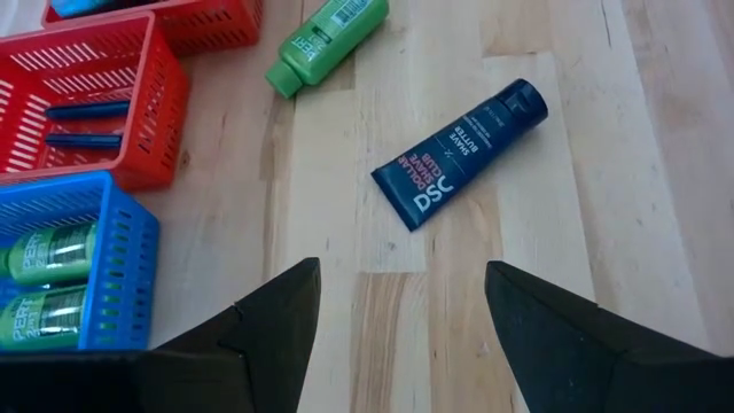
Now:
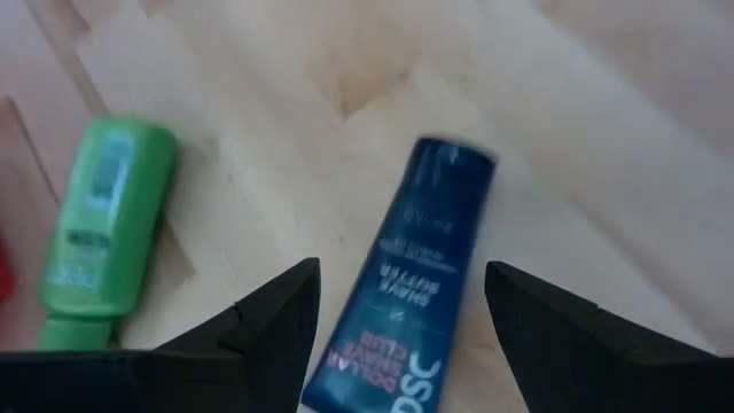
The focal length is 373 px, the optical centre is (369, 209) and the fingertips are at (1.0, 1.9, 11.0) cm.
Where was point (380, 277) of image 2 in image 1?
[453, 130]
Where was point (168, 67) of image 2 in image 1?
out of view
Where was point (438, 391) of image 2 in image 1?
[443, 201]
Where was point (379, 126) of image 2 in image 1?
[500, 70]
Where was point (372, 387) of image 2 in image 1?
[412, 183]
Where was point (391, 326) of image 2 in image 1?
[441, 157]
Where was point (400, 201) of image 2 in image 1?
[487, 102]
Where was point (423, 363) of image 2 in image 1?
[445, 182]
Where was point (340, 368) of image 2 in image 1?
[402, 166]
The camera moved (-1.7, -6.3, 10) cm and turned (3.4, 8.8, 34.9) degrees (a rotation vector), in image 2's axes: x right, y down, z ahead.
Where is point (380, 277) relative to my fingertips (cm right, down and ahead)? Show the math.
In image 1: (453, 130)
Lens distortion: small
With the camera's turn undone = (453, 130) rotated by (-3.4, -8.8, -34.9) degrees = (345, 136)
Parallax in y = 136 - 277 = -141 px
Pixels from centre = 136 - 209 = -73 px
Depth = (focal length × move down - pixels from centre × move ahead) / parallax = (373 × (-6.3) - (-73) × 10) / (-141) = (-2349.9 - (-730)) / (-141) = -1619.9 / (-141) = 11.5 cm
Right of the camera = (x - centre x) × depth / focal length = (380 - 369) × 11.5 / 373 = 0.3 cm
Down from the camera = (y - centre y) × depth / focal length = (277 - 209) × 11.5 / 373 = 2.1 cm
From the fingertips = (right, down, depth) - fingertips = (0.3, 2.1, 11.5) - (1.0, 1.9, 11.0) = (-0.7, 0.2, 0.5) cm
Is that point where the fingertips would close? yes
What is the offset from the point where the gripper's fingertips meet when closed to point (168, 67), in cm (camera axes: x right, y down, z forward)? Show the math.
In image 1: out of view, so can't triangulate
Estimated depth ≈ 18.2 cm
Right of the camera ≈ -10.0 cm
Down from the camera ≈ -7.0 cm
From the fingertips = (right, down, depth) - fingertips = (-10.0, -7.0, 18.2) - (1.0, 1.9, 11.0) = (-11.0, -8.9, 7.2) cm
Is that point where the fingertips would close? no
